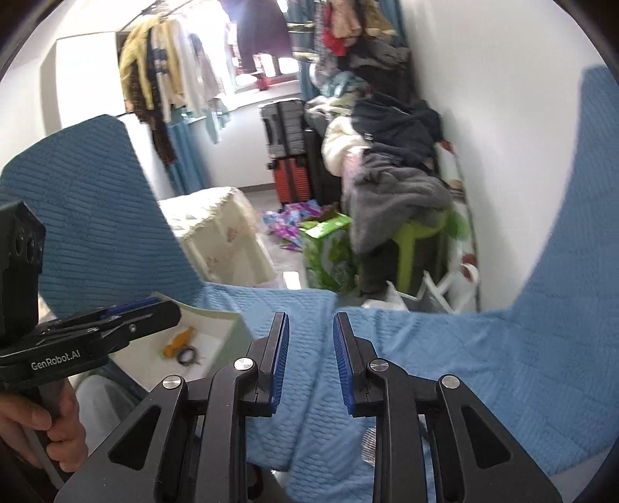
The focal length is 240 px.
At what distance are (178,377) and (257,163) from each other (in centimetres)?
239.7

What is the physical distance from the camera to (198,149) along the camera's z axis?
2.128 meters

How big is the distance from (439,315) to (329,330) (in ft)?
0.708

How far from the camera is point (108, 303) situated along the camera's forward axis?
0.332 metres

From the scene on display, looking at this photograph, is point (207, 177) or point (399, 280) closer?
point (399, 280)

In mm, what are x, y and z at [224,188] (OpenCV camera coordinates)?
(-302, -256, 816)

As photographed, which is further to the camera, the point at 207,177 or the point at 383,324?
the point at 207,177

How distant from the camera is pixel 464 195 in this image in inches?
27.03

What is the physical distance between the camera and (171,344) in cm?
43.8

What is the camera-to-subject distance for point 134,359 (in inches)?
13.76

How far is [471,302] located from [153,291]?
85.7cm

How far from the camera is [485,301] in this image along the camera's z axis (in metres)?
0.567

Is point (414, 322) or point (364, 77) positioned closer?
point (414, 322)

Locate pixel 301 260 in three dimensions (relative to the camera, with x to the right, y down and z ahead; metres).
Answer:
(-0.031, 0.014, 1.285)

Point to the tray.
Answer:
(228,321)

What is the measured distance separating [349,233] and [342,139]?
503 millimetres

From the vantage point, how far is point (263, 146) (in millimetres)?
2074

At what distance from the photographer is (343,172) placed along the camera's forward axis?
3.625ft
